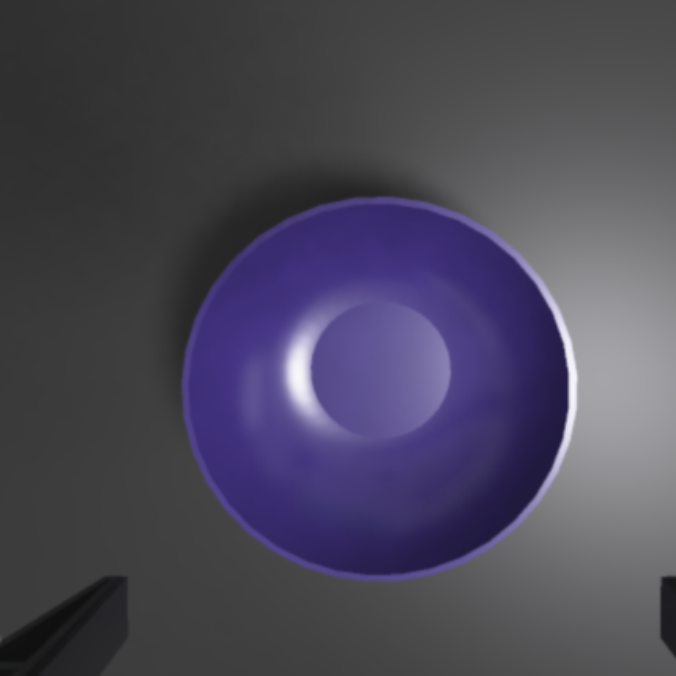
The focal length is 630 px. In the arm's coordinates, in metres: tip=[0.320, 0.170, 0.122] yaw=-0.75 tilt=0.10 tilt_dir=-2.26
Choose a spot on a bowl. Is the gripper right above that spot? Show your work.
Bowl: at (378, 388)
Spot straight below the gripper: (390, 358)
Error right in the image ≈ -0.006 m
Error up in the image ≈ -0.017 m
Image right, in the arm's axes = (cos(yaw), sin(yaw)) = (cos(-0.75), sin(-0.75)) = (0.732, -0.682)
Image up, in the arm's axes = (-sin(yaw), cos(yaw)) = (0.682, 0.732)
Move = error right · image right + error up · image up = -0.006 · (0.732, -0.682) + (-0.017) · (0.682, 0.732) = (-0.016, -0.008) m
New position = tip + move = (0.320, 0.170) + (-0.016, -0.008) = (0.304, 0.162) m
Length of the move = √((-0.016)² + (-0.008)²) = 0.018 m
Lined up (within 0.02 m)? 0.018 < 0.02, so yes
